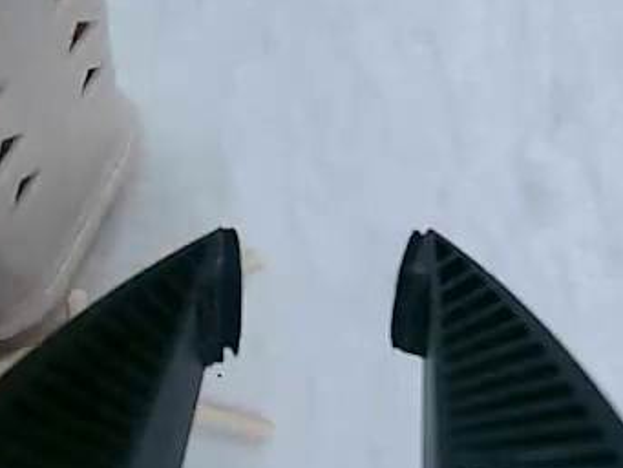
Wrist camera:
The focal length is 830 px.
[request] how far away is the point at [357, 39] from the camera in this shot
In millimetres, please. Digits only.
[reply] 214
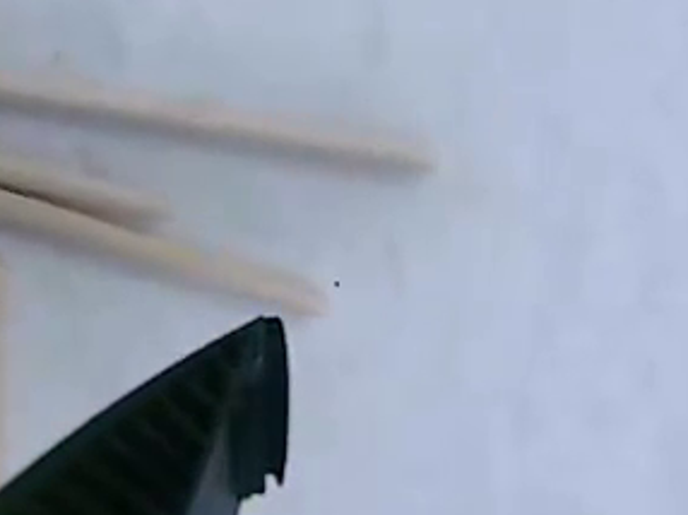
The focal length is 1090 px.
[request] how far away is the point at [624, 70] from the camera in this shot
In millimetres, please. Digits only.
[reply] 207
